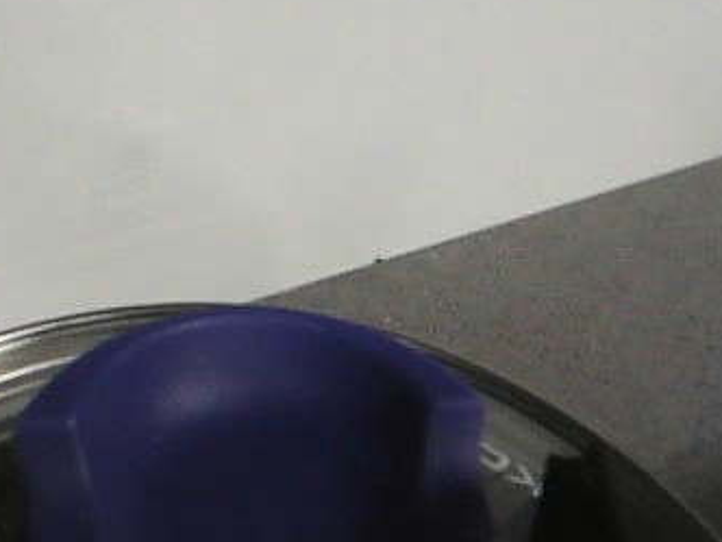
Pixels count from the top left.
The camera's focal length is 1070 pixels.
What's the depth to the spot at (x=714, y=157)?
[1] 1330 mm [2] 687 mm
2

distance from camera to the spot at (x=660, y=64)?
[1] 2761 mm [2] 594 mm [3] 1280 mm [4] 5955 mm
2

need distance the spot at (x=660, y=64) to the spot at (x=455, y=75)
[1] 225 mm [2] 153 mm
2

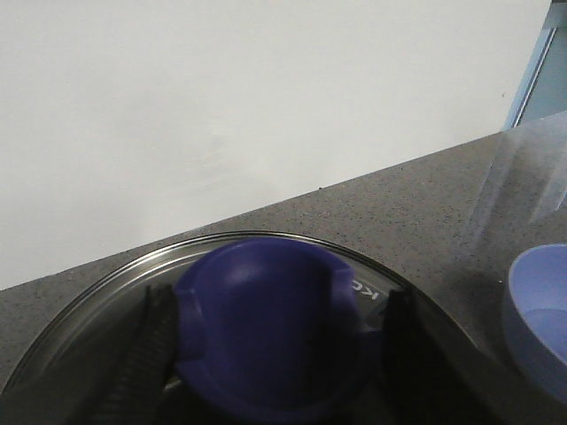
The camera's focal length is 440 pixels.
What's the depth to the spot at (x=285, y=312)?
[1] 124 mm [2] 80 mm
1

distance from camera to the spot at (x=113, y=60)?
[1] 314 mm [2] 621 mm
1

need distance the spot at (x=129, y=95) to the spot at (x=303, y=364)
[1] 277 mm [2] 74 mm [3] 537 mm [4] 143 mm
1

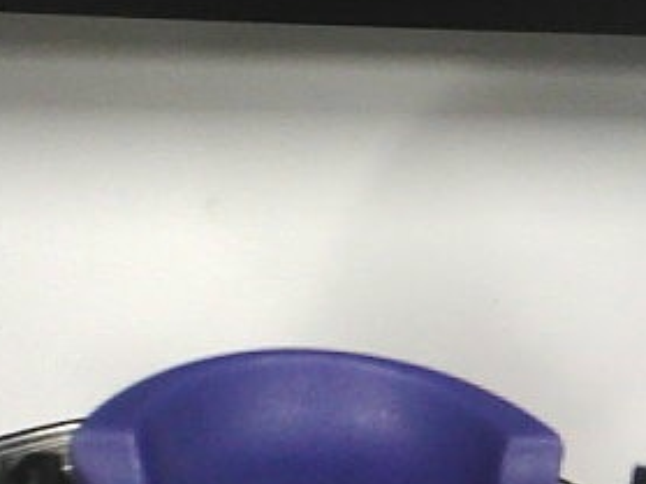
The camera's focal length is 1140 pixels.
What's the depth to the spot at (x=181, y=218)?
[1] 514 mm [2] 363 mm [3] 1030 mm [4] 728 mm
2

distance from camera to the spot at (x=197, y=431)?
[1] 54 mm [2] 87 mm [3] 141 mm [4] 228 mm
3

need distance the spot at (x=394, y=200) to the spot at (x=181, y=218)
[1] 70 mm [2] 150 mm
1

